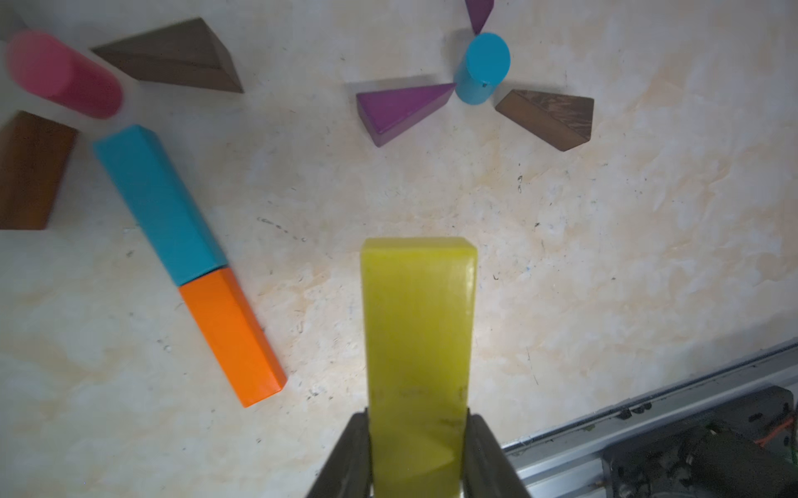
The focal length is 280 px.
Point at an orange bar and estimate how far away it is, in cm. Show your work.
Position in the image: (233, 337)
Edges: (202, 276), (266, 398)
Span in the image = sqrt((266 - 202)^2 + (398 - 276)^2) = 138 px
Actual span: about 8.8 cm
Distance from the camera = focal length * actual span / span in the image = 280 * 8.8 / 138 = 17.9 cm
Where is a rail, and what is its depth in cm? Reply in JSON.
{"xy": [648, 413], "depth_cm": 25.8}
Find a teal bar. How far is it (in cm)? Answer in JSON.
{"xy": [157, 202], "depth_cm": 17.0}
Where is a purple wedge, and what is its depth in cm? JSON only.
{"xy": [400, 107], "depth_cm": 17.1}
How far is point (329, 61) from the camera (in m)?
0.19
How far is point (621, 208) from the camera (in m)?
0.23
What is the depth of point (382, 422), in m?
0.07
